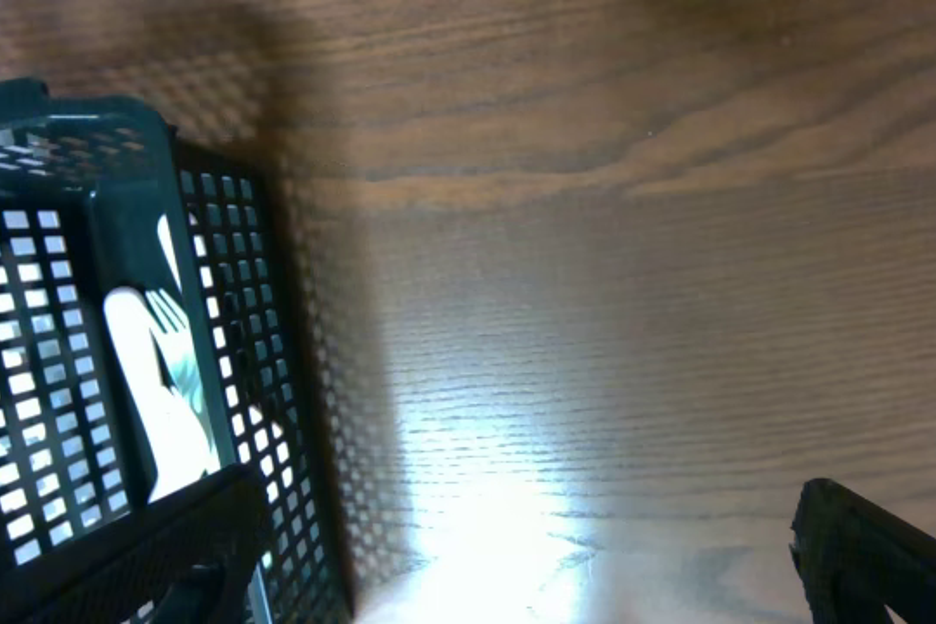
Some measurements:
Prompt: Which horizontal and vertical shift centers the end effector on the black basket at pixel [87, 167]?
Response: left by 20.1 centimeters, up by 2.5 centimeters

